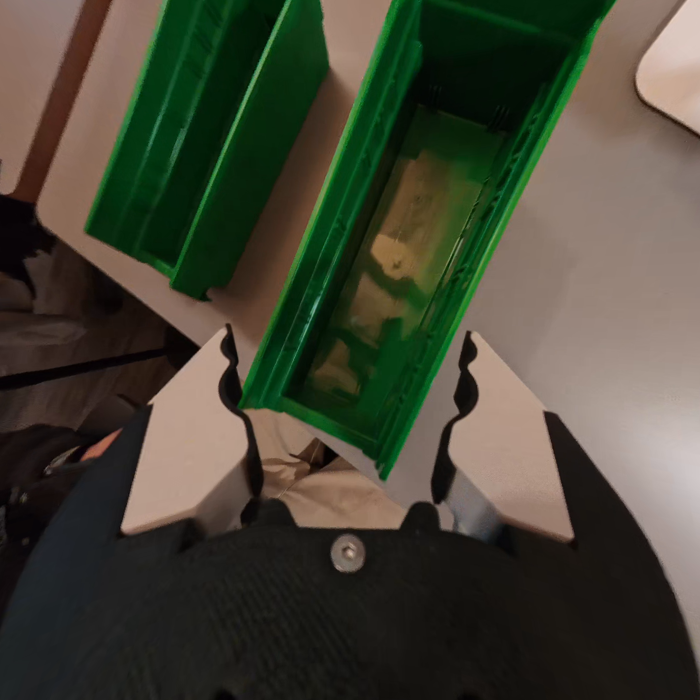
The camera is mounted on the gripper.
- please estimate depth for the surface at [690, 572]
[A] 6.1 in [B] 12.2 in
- [B]
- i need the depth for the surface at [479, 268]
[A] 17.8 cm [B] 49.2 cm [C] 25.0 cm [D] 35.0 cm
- [A]
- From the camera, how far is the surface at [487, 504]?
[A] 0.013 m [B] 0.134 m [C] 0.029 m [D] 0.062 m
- [D]
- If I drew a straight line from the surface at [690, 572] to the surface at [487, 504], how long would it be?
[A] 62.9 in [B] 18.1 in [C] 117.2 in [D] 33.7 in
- [B]
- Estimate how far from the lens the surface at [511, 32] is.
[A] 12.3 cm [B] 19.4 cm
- [B]
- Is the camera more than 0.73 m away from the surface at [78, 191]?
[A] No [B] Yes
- [A]
